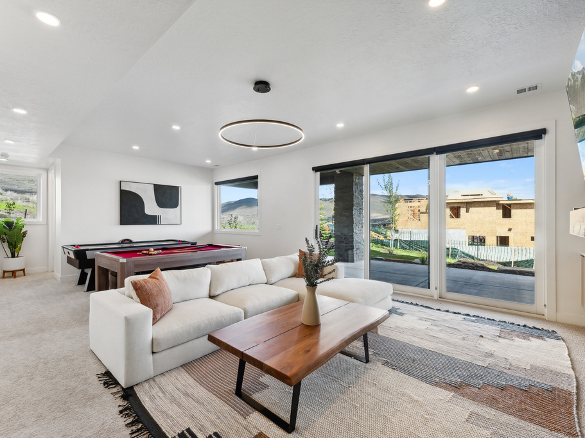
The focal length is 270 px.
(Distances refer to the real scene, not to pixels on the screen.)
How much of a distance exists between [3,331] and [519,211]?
6.11m

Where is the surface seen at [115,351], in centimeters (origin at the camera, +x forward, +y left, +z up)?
(194, 127, -96)

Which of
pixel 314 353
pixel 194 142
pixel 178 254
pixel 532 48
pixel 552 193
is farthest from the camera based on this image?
pixel 194 142

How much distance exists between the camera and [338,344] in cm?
173

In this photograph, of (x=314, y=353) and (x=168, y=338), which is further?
(x=168, y=338)

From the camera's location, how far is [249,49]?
2356mm

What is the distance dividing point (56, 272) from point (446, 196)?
7.17 meters

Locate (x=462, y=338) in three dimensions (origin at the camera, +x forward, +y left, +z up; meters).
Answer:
(2.70, -1.64, -1.16)

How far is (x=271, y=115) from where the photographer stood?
383cm

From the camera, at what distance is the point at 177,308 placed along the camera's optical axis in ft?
7.90

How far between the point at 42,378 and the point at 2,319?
6.51 feet

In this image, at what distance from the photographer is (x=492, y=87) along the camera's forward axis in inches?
122

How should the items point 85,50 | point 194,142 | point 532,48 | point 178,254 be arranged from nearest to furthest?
1. point 85,50
2. point 532,48
3. point 178,254
4. point 194,142

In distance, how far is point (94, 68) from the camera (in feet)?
6.99

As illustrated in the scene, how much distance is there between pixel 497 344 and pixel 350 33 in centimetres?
303

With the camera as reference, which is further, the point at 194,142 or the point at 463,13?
the point at 194,142

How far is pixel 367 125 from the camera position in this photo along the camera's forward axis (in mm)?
4293

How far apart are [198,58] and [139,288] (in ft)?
6.83

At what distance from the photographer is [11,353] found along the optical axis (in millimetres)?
2353

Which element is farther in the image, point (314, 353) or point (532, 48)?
point (532, 48)

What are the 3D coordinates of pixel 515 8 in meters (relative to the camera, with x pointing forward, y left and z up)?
(1.97, -1.56, 1.48)

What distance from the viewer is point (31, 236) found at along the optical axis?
5.87 meters

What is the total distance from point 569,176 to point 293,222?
4033 mm
